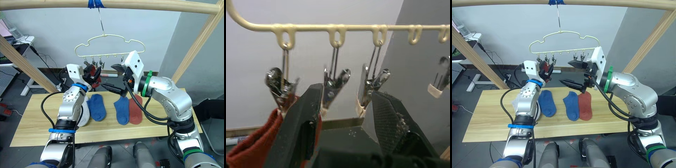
- farthest of the point at column 301, row 28 and the point at column 399, row 123: The point at column 301, row 28.
- distance camera to the point at column 391, row 101: 8cm.
- estimated 3D distance, the point at column 391, row 101 to the point at column 241, row 18: 13cm.
- the point at column 241, row 18 depth (from camera): 11cm.
